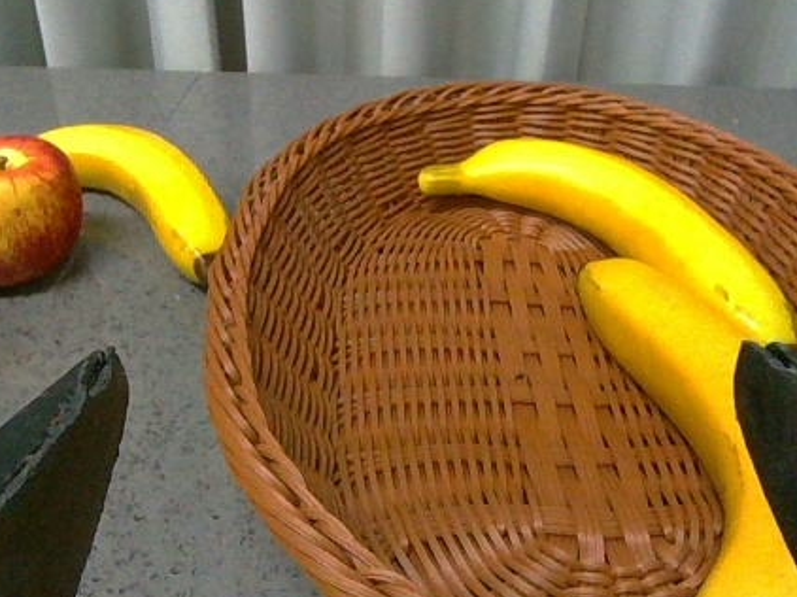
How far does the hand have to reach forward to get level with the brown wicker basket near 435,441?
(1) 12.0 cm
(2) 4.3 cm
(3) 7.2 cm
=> 1
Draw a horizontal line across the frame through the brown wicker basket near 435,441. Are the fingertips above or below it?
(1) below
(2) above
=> 2
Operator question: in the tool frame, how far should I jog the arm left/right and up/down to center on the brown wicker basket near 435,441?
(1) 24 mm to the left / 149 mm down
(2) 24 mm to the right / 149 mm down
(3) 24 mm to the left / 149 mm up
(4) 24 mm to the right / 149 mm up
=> 2
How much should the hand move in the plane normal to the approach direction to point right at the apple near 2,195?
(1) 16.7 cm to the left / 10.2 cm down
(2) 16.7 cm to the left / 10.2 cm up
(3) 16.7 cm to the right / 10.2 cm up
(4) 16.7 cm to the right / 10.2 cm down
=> 1
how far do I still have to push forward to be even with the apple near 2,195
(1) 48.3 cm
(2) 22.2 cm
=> 2
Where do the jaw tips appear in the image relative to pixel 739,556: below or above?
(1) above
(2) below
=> 1
